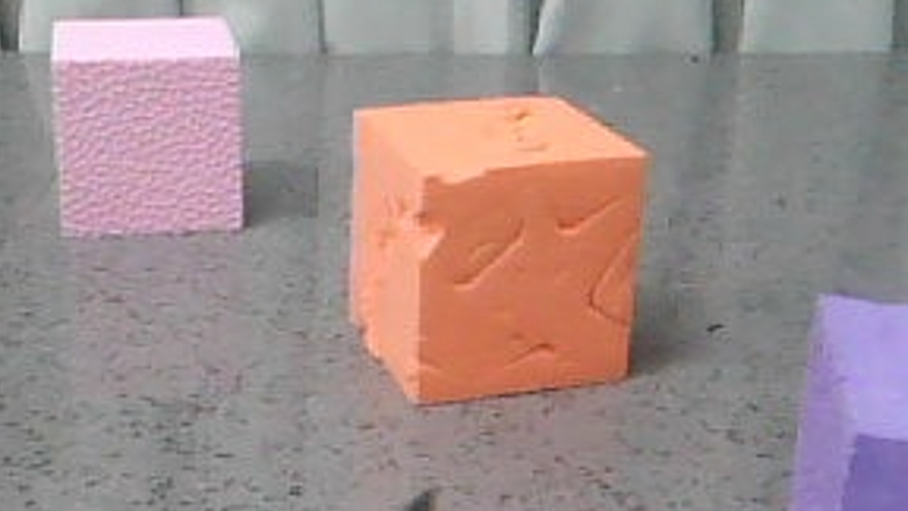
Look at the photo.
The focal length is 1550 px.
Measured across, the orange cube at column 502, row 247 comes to 3.1 inches.
